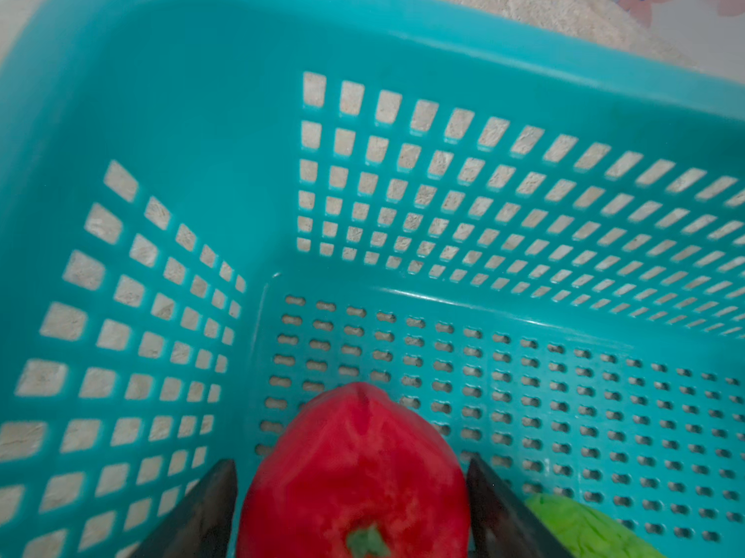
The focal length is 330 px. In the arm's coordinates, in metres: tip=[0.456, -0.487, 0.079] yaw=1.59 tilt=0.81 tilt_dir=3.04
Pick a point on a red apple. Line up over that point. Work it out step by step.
Red apple: pixel (354, 489)
Spot straight below the gripper: (353, 470)
Error right in the image: about -0.002 m
Error up in the image: about -0.001 m
Image right, in the arm's axes = (cos(yaw), sin(yaw)) = (cos(1.59), sin(1.59)) = (-0.019, 1.000)
Image up, in the arm's axes = (-sin(yaw), cos(yaw)) = (-1.000, -0.019)
Move = error right * image right + error up * image up = -0.002 * (-0.019, 1.000) + (-0.001) * (-1.000, -0.019) = (0.001, -0.002) m
New position = tip + move = (0.456, -0.487) + (0.001, -0.002) = (0.457, -0.489) m
Distance to move = sqrt(0.001^2 + (-0.002)^2) = 0.002 m
Already lined up (within 0.02 m)? 0.002 < 0.02, so yes
